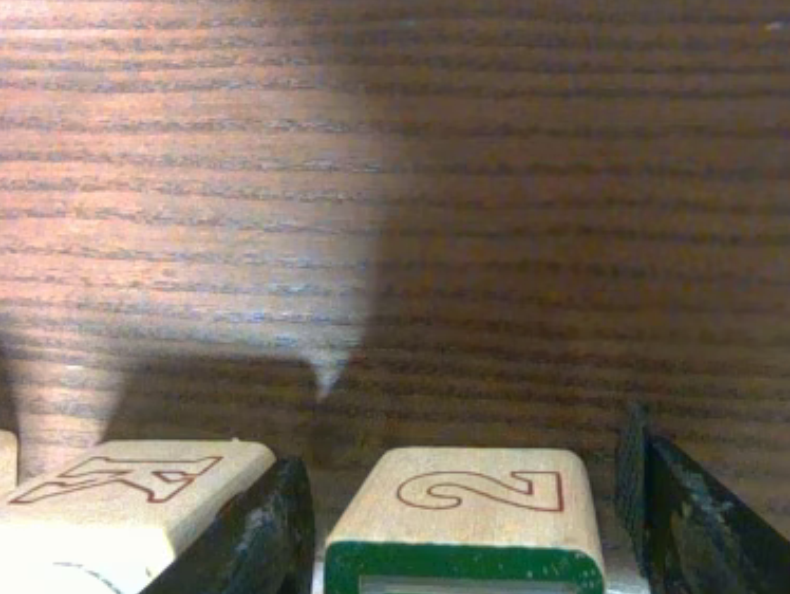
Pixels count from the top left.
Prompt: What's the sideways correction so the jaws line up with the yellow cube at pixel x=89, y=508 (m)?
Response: From here, 0.043 meters left.

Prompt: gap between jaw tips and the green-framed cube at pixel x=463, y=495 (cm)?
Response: About 1.5 centimeters straight-line.

